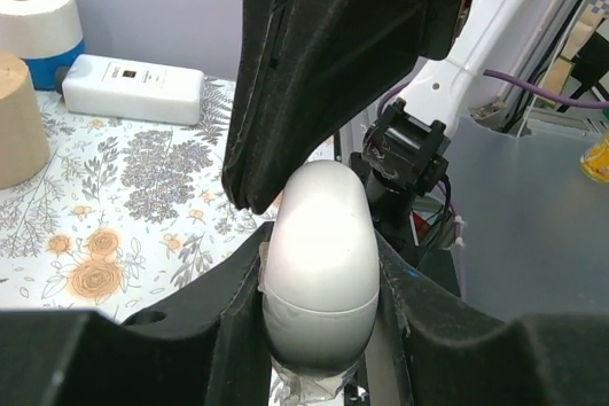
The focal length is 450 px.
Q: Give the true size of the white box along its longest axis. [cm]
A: About 16.4 cm
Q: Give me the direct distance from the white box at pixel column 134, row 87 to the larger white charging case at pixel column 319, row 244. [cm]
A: About 54.0 cm
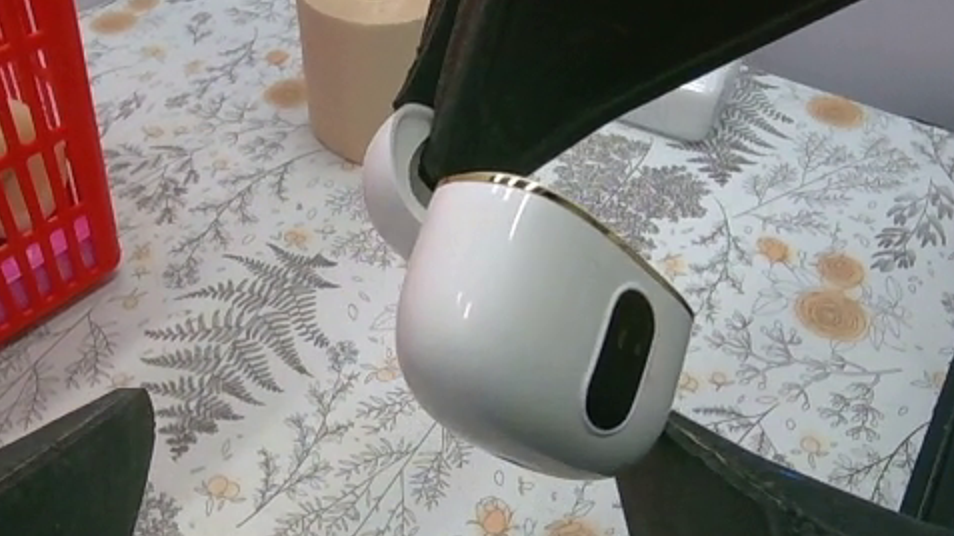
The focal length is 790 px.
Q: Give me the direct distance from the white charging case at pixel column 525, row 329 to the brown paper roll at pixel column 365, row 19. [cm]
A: About 41.8 cm
